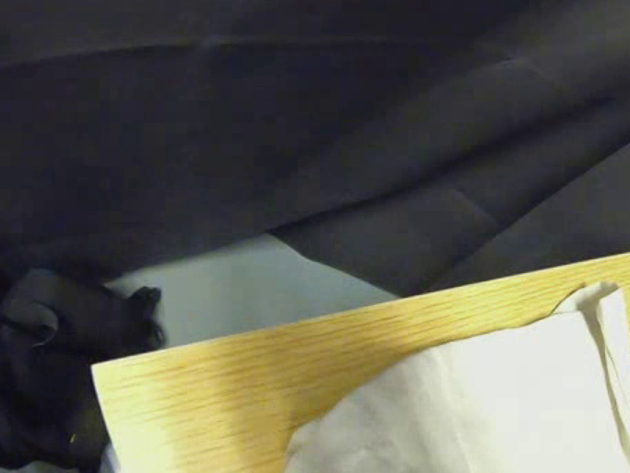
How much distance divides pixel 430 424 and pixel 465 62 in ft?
1.453

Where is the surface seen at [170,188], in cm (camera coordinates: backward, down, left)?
(-57.6, -7.9, 19.7)

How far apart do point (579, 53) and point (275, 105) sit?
1.135 feet

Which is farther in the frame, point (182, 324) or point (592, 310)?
point (182, 324)

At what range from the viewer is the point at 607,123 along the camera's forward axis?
47.8 cm

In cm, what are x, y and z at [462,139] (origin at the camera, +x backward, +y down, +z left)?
(-58.1, -15.9, -19.6)

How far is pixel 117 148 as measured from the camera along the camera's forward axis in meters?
0.461

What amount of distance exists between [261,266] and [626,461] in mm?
842

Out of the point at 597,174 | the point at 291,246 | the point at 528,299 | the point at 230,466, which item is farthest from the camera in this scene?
the point at 291,246

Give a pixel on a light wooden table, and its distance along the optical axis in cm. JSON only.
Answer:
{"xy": [210, 421], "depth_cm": 13.7}

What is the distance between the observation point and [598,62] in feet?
1.318

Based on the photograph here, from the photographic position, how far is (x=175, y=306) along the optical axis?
0.850 metres

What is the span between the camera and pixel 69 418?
1.710ft

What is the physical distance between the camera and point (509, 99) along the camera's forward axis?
0.495 meters

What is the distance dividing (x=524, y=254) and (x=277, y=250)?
54.4 cm

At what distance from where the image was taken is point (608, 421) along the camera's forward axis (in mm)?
175

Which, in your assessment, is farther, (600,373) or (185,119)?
(185,119)

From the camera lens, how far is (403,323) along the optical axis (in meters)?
0.181
